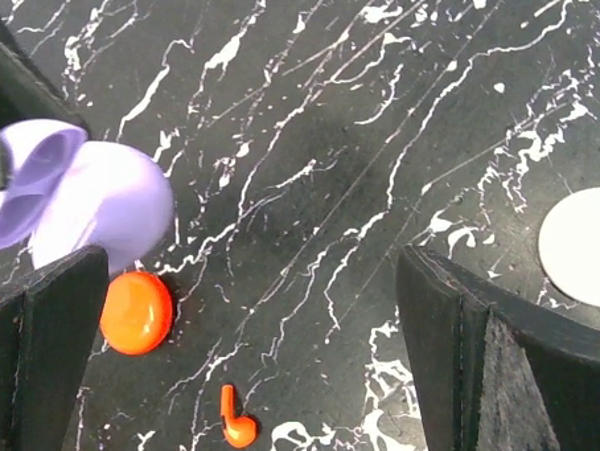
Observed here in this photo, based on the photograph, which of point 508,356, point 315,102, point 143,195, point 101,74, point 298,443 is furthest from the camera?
point 101,74

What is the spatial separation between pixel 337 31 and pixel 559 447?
0.881 ft

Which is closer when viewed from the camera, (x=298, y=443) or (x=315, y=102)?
(x=298, y=443)

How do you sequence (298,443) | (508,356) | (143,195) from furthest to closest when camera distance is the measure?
(298,443) > (143,195) > (508,356)

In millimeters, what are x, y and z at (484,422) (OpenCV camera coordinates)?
(32, 34, 93)

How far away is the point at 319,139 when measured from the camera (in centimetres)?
29.4

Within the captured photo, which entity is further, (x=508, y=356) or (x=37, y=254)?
(x=37, y=254)

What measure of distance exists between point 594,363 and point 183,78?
322 millimetres

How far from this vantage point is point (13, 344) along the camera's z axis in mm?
92

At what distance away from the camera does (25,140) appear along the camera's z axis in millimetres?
128

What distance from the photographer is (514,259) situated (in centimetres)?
24.5

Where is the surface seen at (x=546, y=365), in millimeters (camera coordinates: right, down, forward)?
(33, 19, 73)

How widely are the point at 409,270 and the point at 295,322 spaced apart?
0.16 metres

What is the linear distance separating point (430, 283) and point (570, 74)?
0.18m

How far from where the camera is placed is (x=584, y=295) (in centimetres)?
21.7

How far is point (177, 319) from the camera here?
31.8 cm

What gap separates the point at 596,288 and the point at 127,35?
1.098ft

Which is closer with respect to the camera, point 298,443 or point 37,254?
point 37,254

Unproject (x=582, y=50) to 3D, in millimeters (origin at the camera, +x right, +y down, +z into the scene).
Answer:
(133, -82, 244)

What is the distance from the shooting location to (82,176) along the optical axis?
0.459 feet

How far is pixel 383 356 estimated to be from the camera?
0.26 metres

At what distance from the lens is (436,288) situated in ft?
0.38
